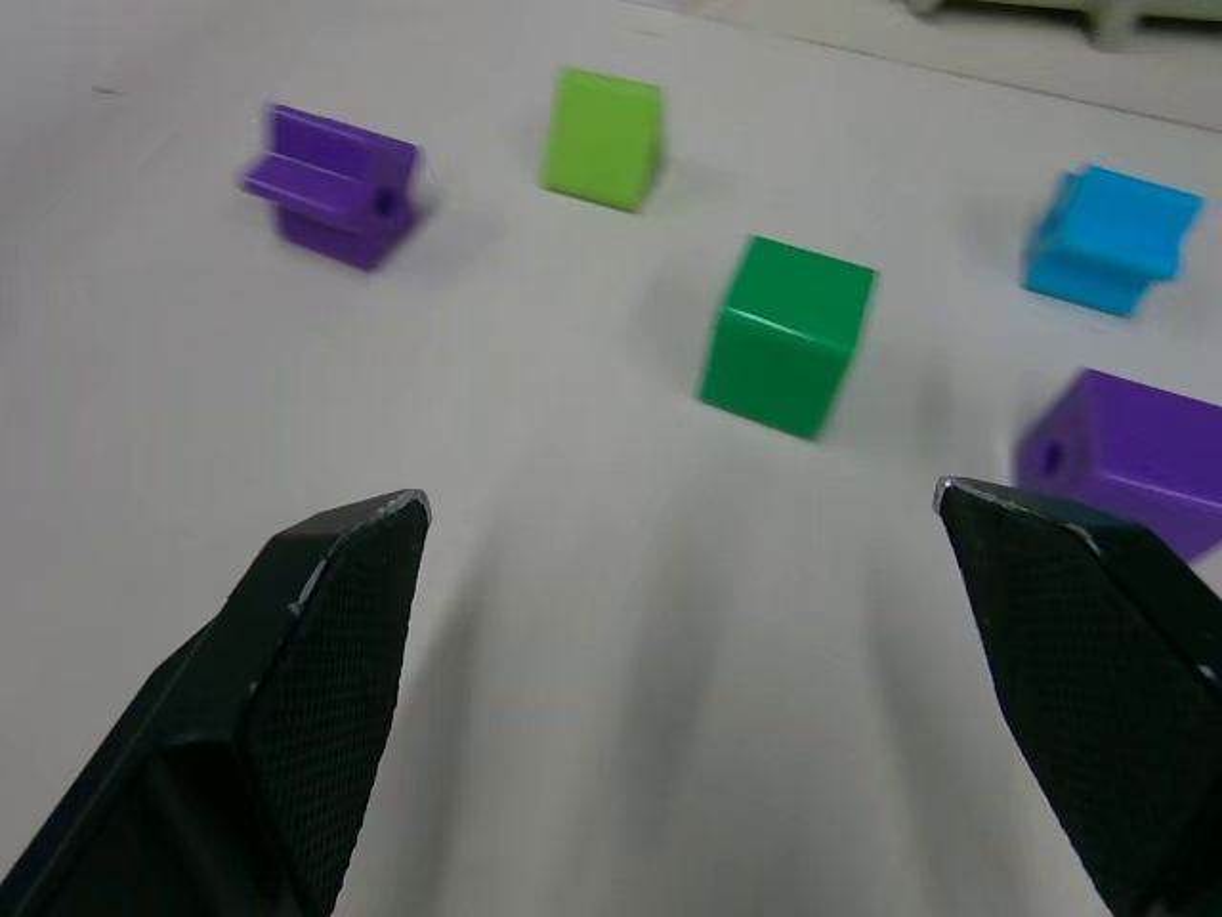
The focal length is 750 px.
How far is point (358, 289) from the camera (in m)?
0.18
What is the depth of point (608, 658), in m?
0.13
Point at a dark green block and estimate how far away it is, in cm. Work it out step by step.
Position in the image: (787, 335)
Edge pixels: (756, 421), (812, 253)
Apparent size = √((812 - 756)² + (421 - 253)²) = 177 px
Physical size ≈ 3.8 cm
Distance = focal length × physical size / apparent size = 750 × 3.8 / 177 = 16.1 cm
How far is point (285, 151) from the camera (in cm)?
17.6
